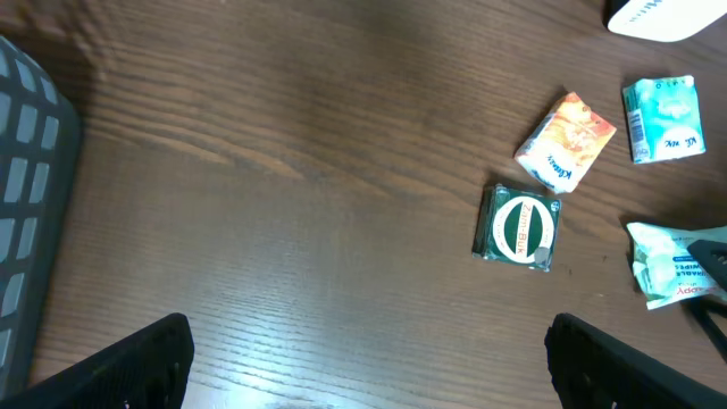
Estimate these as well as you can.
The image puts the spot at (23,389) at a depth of 27.6 cm.
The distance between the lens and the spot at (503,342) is 33.0 cm.
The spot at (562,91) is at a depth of 35.0 cm.
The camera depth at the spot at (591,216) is 34.7 cm.
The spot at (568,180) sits 31.6 cm from the camera.
